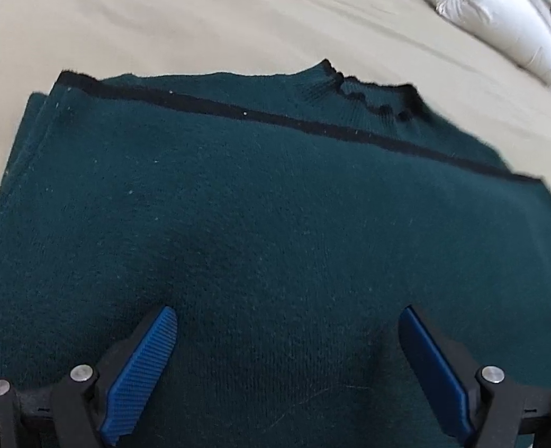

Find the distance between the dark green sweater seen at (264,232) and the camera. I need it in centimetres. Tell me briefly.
Its depth is about 14 centimetres.
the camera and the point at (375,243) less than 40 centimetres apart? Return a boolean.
True
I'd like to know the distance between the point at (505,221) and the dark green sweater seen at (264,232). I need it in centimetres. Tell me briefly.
20 centimetres
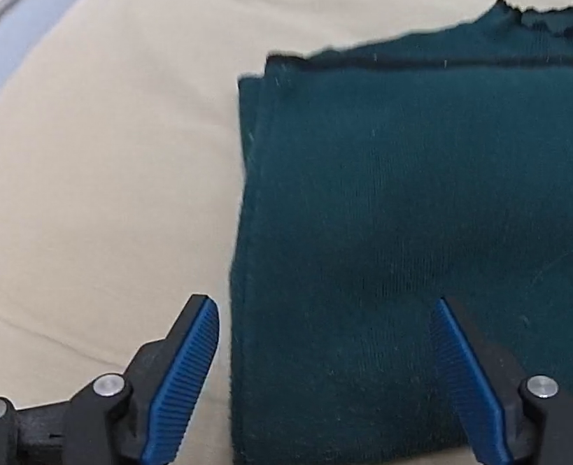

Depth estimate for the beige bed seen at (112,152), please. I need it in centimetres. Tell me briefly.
Approximately 28 centimetres.
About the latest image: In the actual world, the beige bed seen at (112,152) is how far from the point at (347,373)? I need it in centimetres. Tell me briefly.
My estimate is 21 centimetres.
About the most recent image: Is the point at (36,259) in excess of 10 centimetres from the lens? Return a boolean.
True
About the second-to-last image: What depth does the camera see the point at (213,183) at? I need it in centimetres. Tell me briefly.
It's 14 centimetres away.
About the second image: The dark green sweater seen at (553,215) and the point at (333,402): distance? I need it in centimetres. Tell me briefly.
I get 13 centimetres.
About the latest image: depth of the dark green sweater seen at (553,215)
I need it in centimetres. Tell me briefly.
Close to 18 centimetres.
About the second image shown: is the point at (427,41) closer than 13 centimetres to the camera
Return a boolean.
False
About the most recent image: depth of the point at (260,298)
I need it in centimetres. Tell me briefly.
About 19 centimetres.
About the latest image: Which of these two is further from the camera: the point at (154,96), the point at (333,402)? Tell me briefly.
The point at (154,96).
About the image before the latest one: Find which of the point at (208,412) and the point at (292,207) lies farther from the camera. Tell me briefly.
The point at (292,207) is the farther one.
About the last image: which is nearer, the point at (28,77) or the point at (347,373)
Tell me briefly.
It's the point at (347,373).
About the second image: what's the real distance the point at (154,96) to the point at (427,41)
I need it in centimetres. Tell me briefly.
Approximately 22 centimetres.
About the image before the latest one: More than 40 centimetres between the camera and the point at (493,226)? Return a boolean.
False
